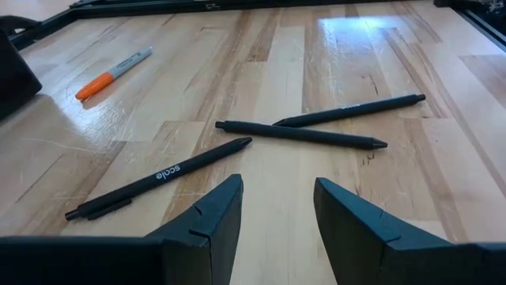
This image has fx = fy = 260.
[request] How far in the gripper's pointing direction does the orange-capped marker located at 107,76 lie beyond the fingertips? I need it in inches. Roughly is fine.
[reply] ~9 inches
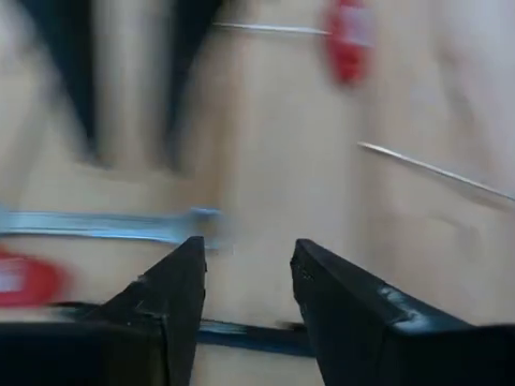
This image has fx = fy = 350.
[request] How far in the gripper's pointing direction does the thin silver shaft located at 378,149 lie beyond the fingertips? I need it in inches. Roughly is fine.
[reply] ~4 inches
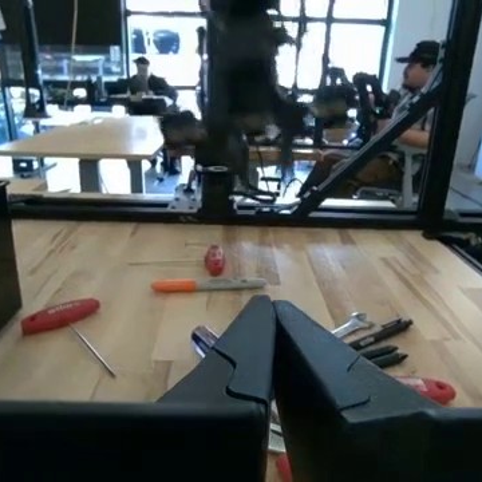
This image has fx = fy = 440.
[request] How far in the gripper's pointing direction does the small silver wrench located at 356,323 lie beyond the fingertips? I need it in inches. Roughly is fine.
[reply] ~12 inches
